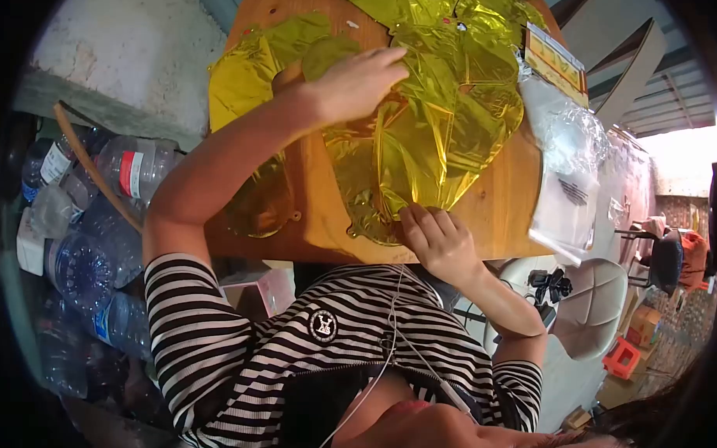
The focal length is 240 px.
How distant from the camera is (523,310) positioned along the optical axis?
295 millimetres

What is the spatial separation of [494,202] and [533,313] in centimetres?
20.4

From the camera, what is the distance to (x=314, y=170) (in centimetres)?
34.9

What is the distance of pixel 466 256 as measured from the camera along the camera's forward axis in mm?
277

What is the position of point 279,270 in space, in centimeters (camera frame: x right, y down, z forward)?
(-35.7, 21.3, 103.7)

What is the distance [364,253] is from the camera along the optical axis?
1.170ft

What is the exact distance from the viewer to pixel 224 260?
1.159 meters

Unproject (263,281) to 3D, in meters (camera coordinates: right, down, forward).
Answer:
(-0.352, 0.215, 0.820)

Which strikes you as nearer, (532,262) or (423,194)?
(423,194)

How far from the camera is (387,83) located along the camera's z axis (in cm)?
24.5

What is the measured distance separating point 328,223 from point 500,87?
389 mm

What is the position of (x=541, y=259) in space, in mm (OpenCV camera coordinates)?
(640, 132, 655)

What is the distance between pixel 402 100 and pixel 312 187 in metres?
0.195

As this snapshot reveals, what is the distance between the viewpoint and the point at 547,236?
347mm

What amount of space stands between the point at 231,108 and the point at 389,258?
0.366 meters

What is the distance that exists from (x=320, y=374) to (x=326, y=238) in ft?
0.683

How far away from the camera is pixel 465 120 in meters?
0.342

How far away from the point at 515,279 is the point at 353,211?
0.664m

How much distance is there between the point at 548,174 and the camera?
1.110ft

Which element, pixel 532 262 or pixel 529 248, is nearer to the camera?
pixel 529 248
